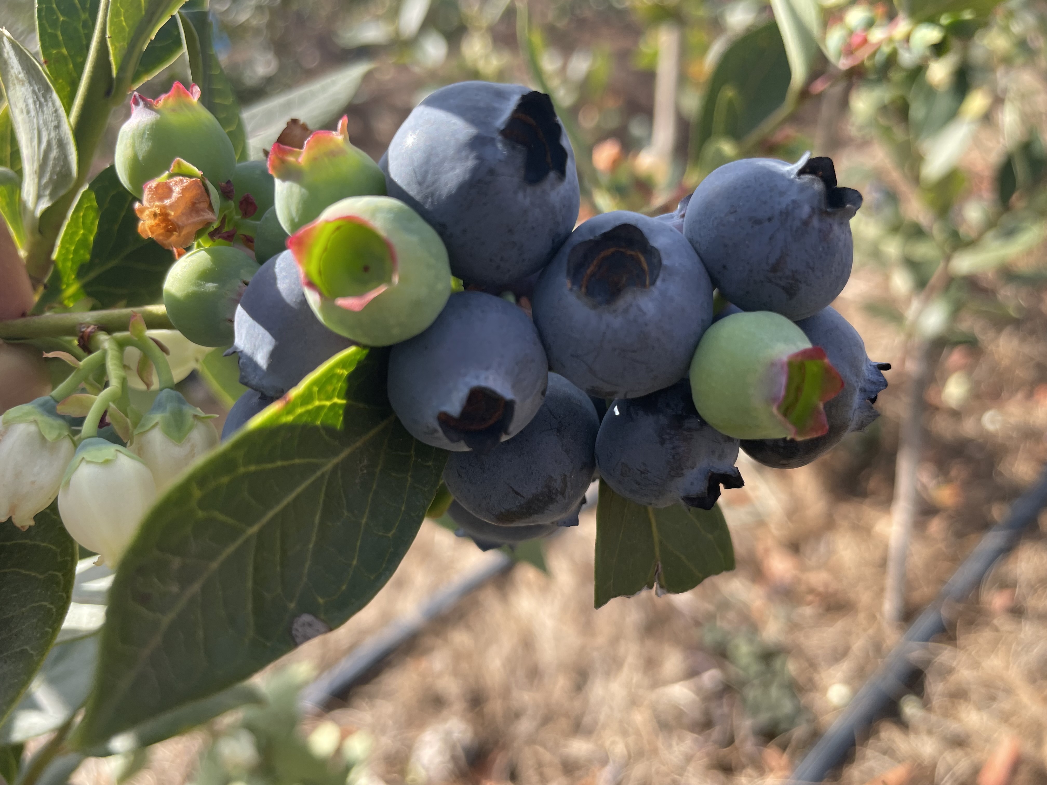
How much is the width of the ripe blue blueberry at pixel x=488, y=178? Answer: 0.7 inches.
